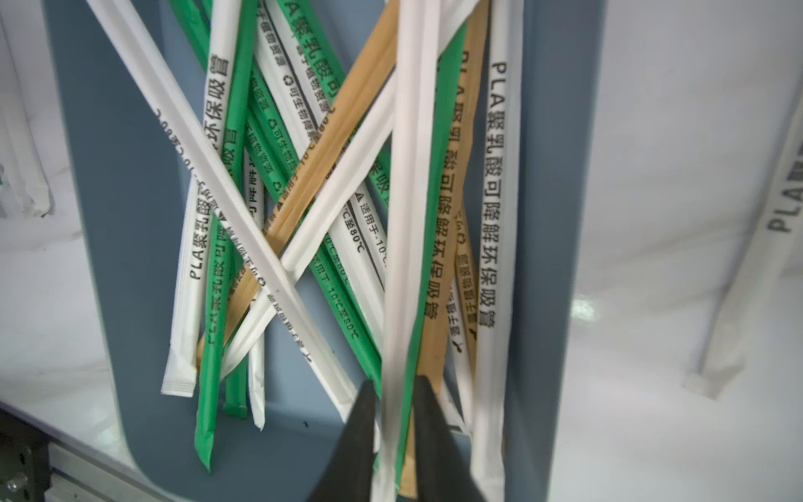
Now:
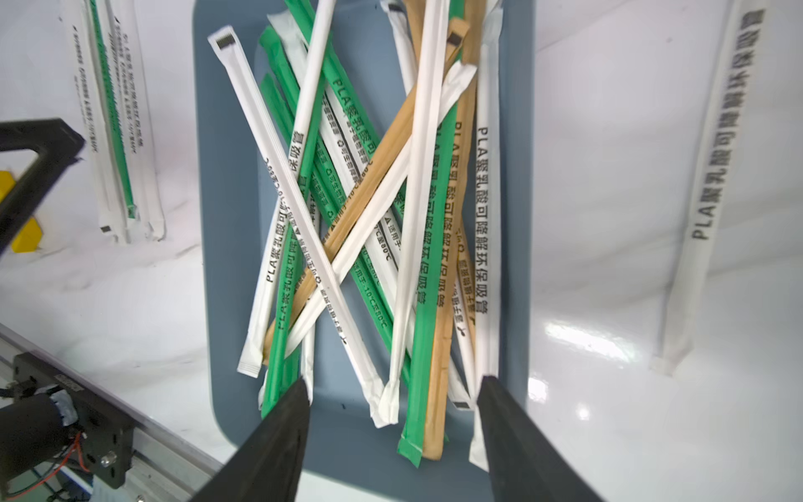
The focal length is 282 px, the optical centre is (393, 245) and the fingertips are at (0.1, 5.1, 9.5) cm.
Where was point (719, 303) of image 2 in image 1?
[785, 312]
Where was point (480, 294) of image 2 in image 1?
[486, 302]
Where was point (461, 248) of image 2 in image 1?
[461, 238]
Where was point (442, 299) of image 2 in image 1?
[435, 308]
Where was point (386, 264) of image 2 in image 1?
[357, 257]
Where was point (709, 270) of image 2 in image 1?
[783, 270]
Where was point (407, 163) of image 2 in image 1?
[391, 114]
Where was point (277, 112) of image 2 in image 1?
[186, 24]
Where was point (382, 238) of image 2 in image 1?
[352, 221]
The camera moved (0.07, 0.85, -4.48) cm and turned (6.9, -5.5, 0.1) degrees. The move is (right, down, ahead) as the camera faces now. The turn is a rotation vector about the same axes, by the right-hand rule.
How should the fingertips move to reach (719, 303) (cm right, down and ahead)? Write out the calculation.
In image 1: (785, 312)
Lens distortion: small
Corrected for the turn = (785, 312) rotated by (-6.9, 5.5, -0.1) degrees = (897, 363)
Disparity in x = 897 − 719 = 178 px
Pixels from centre = 897 − 393 = 504 px
Depth = (focal length × move right − pixels from centre × move ahead) / disparity = (282 × 0.07 − 504 × (-4.48)) / 178 = (19.74 − (-2257.92)) / 178 = 2277.66 / 178 = 12.8 cm
Right of the camera ≈ 14.9 cm
Down from the camera ≈ 2.5 cm
From the fingertips = (right, down, depth) − fingertips = (14.9, 2.5, 12.8) − (0.1, 5.1, 9.5) = (14.8, -2.6, 3.3) cm
Between the fingers? no
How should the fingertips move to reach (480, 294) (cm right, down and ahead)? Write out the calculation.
In image 1: (486, 302)
Lens distortion: small
Corrected for the turn = (486, 302) rotated by (-6.9, 5.5, -0.1) degrees = (521, 341)
Disparity in y = 341 − 294 = 47 px
Pixels from centre = 341 − 245 = 96 px
Depth = (focal length × move down − pixels from centre × move ahead) / disparity = (282 × 0.85 − 96 × (-4.48)) / 47 = (239.7 − (-430.08)) / 47 = 669.78 / 47 = 14.3 cm
Right of the camera ≈ 4.4 cm
Down from the camera ≈ 2.3 cm
From the fingertips = (right, down, depth) − fingertips = (4.4, 2.3, 14.3) − (0.1, 5.1, 9.5) = (4.3, -2.8, 4.8) cm
Between the fingers? no
